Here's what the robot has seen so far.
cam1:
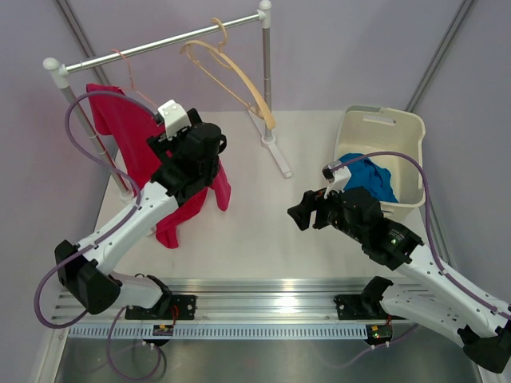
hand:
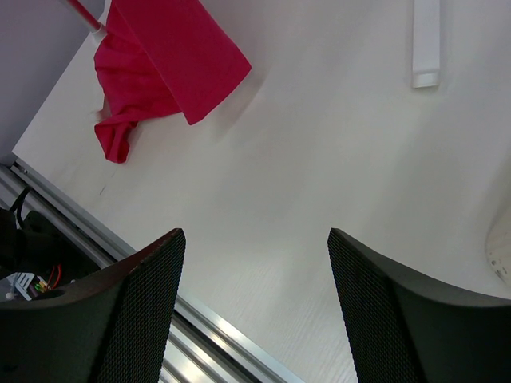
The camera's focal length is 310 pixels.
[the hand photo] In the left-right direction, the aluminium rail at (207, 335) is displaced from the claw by 6.1 cm left.
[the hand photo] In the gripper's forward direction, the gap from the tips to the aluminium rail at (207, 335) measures 3.4 cm.
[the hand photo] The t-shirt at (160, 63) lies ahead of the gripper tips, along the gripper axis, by 26.8 cm.
